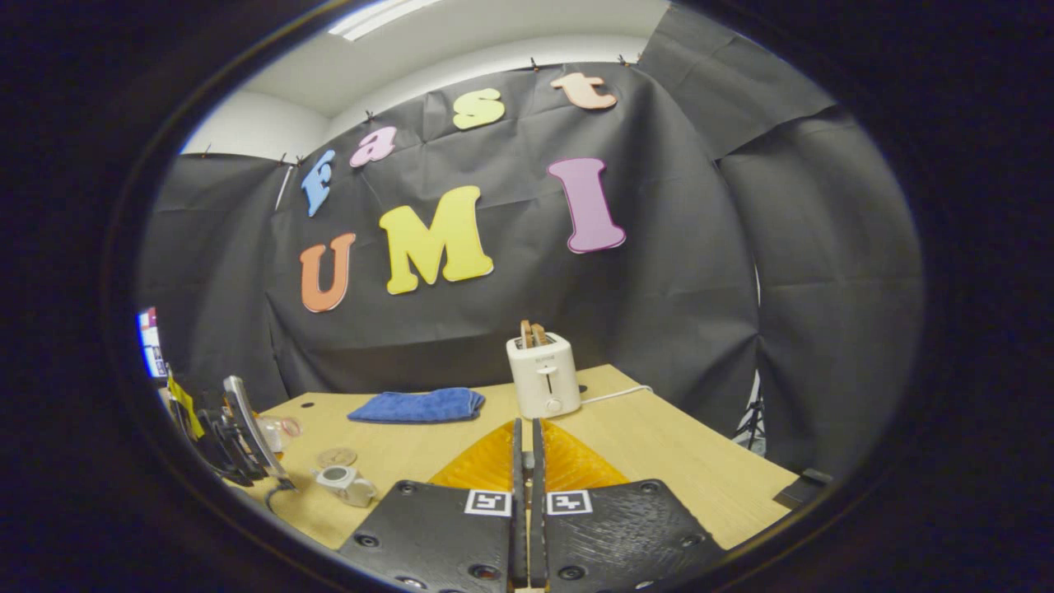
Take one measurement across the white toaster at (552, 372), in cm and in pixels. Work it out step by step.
Actual span ≈ 12.4 cm
Opposite edges: (514, 381), (575, 368)
Span in pixels = √((575 − 514)² + (381 − 368)²) = 62 px
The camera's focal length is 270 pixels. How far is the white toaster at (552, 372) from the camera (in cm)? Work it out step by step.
Distance = focal length × actual span ÷ span in pixels = 270 × 12.4 ÷ 62 = 54.0 cm
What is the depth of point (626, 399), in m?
0.564
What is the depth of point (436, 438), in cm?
50.8
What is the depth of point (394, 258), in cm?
81.3
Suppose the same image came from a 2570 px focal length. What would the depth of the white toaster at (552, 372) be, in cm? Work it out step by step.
Distance = focal length × actual span ÷ span in pixels = 2570 × 12.4 ÷ 62 = 514.0 cm
